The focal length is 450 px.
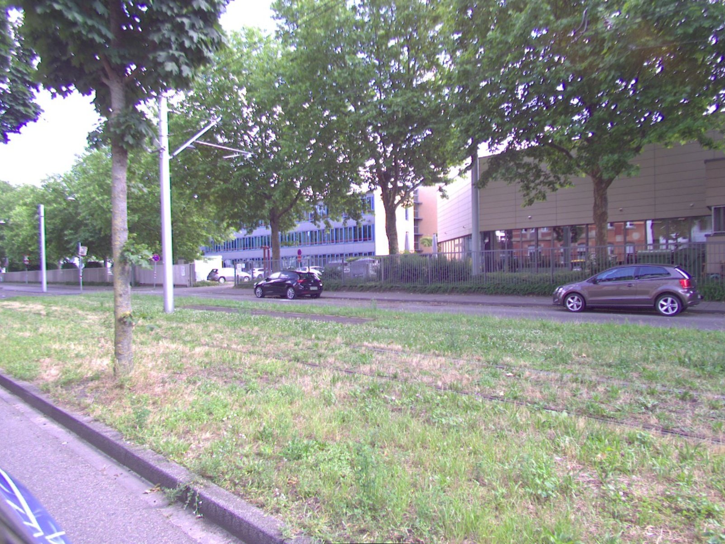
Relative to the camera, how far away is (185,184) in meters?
34.0

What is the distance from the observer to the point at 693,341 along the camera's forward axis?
7544 millimetres

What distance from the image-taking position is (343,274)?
87.5ft

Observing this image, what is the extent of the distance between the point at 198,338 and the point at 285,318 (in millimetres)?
3068

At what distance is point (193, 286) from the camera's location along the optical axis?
1540 inches

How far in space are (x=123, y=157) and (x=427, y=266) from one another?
19.2m

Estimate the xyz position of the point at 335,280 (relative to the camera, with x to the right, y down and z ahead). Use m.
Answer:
(-1.65, 0.54, 28.80)

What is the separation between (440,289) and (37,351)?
16.9m

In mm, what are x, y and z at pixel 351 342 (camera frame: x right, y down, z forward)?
(-190, 1239, 8251)

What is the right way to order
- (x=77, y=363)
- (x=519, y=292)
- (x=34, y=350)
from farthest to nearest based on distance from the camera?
(x=519, y=292) → (x=34, y=350) → (x=77, y=363)

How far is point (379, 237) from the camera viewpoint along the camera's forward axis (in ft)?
177

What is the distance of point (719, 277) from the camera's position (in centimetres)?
1727

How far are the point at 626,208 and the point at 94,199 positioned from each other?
39231 mm

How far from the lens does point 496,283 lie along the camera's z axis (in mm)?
20189

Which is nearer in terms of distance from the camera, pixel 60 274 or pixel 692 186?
pixel 692 186

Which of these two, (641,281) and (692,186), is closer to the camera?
(641,281)

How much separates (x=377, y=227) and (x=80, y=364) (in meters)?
47.5

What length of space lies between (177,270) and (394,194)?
2363cm

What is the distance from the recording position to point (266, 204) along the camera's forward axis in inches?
1133

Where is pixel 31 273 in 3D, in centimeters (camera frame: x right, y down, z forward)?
(-5164, 26, 7237)

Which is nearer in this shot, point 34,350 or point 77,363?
point 77,363

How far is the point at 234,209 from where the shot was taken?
30.7 metres

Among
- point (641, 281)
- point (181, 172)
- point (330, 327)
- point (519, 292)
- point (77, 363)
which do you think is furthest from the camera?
point (181, 172)
